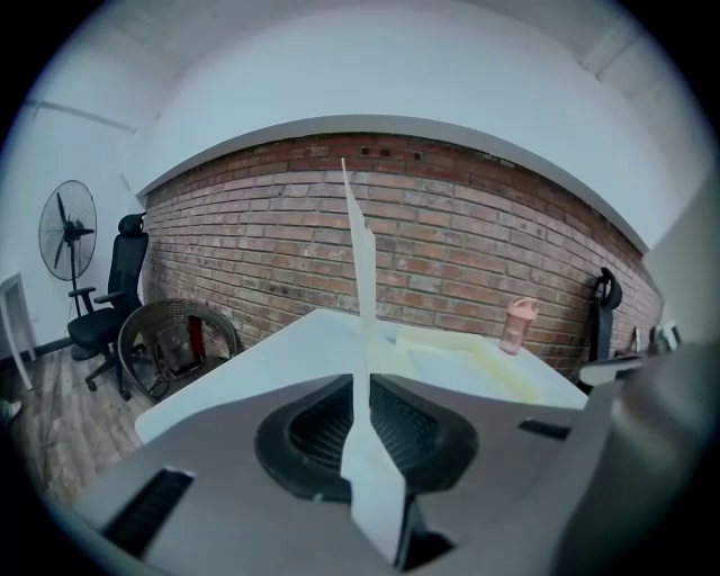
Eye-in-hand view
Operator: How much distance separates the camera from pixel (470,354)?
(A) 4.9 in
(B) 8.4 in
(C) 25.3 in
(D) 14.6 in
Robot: D
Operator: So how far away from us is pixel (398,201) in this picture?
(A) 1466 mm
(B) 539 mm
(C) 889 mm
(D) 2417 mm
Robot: B
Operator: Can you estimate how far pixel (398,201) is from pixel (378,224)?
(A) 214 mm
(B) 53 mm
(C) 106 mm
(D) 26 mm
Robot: C
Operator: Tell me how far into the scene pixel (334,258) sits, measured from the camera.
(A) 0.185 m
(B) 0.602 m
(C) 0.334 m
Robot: B
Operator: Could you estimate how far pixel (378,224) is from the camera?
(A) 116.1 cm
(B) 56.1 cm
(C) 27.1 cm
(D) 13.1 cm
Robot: B
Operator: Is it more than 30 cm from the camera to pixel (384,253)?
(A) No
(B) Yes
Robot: B
